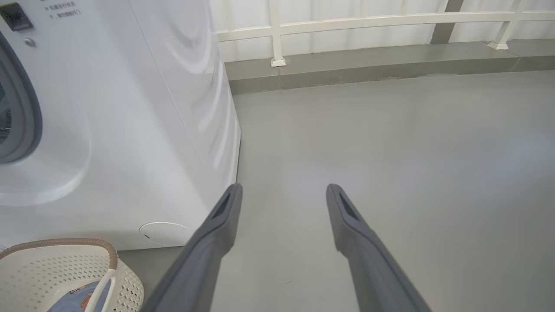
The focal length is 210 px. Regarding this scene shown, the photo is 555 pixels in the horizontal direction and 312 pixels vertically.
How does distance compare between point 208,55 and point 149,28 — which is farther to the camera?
point 208,55

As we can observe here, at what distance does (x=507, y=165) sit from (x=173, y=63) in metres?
0.82

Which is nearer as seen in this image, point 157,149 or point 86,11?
point 86,11

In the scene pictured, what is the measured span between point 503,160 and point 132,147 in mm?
864

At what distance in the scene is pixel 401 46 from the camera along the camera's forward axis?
1.11 metres

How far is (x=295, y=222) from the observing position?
489mm

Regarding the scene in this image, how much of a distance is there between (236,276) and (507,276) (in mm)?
505

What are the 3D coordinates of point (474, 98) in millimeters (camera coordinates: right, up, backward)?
(773, 229, -803)

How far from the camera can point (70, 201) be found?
32.6 cm

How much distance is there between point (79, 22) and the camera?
6.75 inches

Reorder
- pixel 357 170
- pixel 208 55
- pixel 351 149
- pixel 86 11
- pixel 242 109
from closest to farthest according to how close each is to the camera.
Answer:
pixel 86 11, pixel 208 55, pixel 357 170, pixel 351 149, pixel 242 109

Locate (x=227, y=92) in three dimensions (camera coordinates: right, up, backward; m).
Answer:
(-0.147, 0.181, -0.599)

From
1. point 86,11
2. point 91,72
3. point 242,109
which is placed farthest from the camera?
point 242,109

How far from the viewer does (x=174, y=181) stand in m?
0.32

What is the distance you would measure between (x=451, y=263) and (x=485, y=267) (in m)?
0.06

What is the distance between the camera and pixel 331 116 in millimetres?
798

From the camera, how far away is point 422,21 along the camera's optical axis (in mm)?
924

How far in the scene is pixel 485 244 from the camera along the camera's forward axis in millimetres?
403

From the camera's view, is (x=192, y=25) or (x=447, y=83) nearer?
(x=192, y=25)

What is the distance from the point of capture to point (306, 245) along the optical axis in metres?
0.45

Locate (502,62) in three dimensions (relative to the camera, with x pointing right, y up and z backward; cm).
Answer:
(107.2, 45.0, -94.6)

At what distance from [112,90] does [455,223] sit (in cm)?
64.1

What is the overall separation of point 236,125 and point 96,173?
0.44 meters
